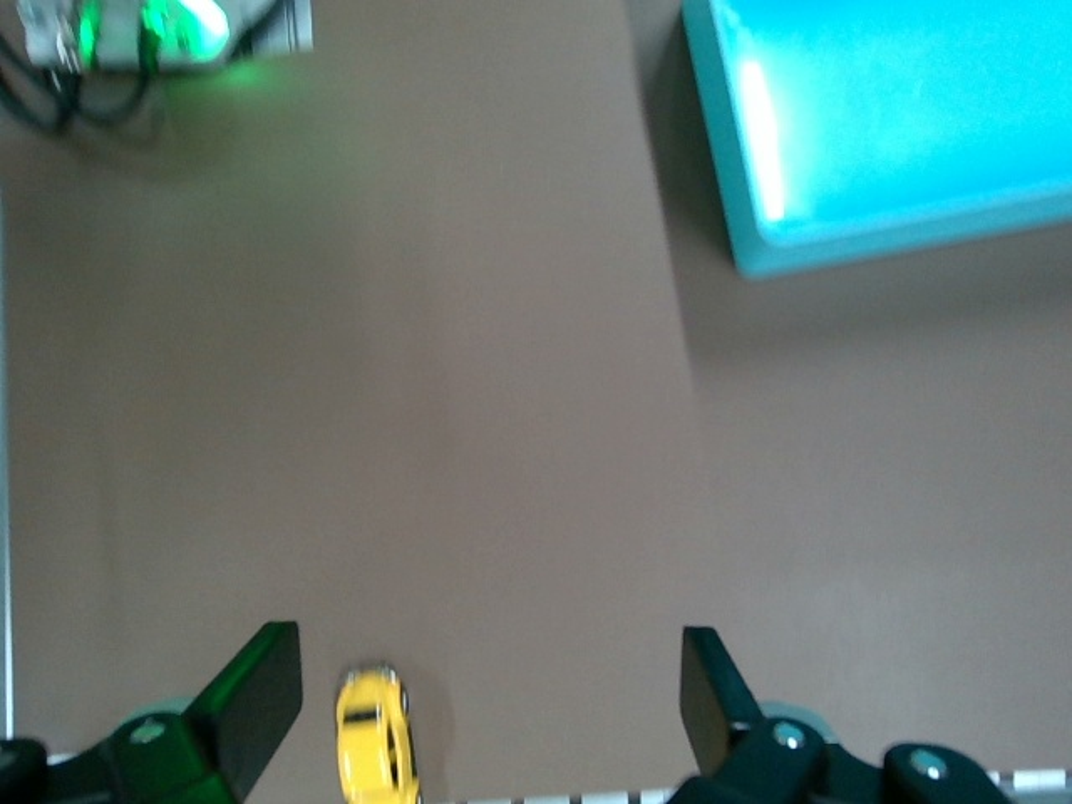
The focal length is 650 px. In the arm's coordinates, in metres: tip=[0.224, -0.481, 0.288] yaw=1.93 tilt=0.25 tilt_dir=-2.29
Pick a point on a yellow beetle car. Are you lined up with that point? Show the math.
Yellow beetle car: pixel (377, 771)
Going straight down, the gripper lands at: (571, 531)
Gap right in the image ≈ -0.128 m
Gap up in the image ≈ -0.152 m
Image right, in the arm's axes = (cos(yaw), sin(yaw)) = (cos(1.93), sin(1.93)) = (-0.352, 0.936)
Image up, in the arm's axes = (-sin(yaw), cos(yaw)) = (-0.936, -0.352)
Move = gap right × image right + gap up × image up = -0.128 × (-0.352, 0.936) + (-0.152) × (-0.936, -0.352) = (0.187, -0.066) m
Goal = tip + move = (0.224, -0.481) + (0.187, -0.066) = (0.411, -0.547) m
Distance to move = √(0.187² + (-0.066)²) = 0.198 m
Lined up (within 0.02 m)? 0.198 ≥ 0.02, so no
